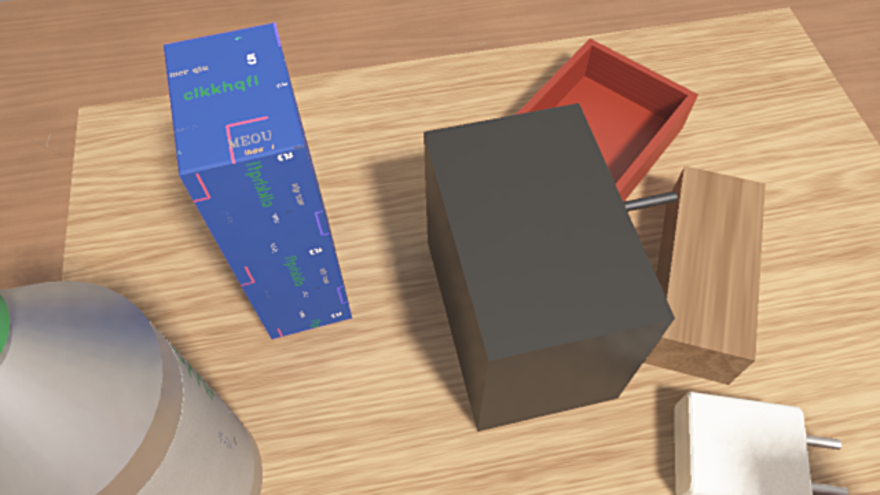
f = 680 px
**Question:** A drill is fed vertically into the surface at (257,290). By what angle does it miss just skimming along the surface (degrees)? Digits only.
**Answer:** 0

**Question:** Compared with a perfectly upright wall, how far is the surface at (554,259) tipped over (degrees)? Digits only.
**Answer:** 90

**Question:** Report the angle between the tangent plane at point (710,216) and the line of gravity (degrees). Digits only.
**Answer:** 90

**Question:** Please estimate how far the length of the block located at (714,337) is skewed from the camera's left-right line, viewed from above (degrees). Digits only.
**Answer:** 74

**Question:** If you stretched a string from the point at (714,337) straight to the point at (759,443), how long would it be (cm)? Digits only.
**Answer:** 4

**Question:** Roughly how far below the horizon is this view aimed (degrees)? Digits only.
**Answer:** 60

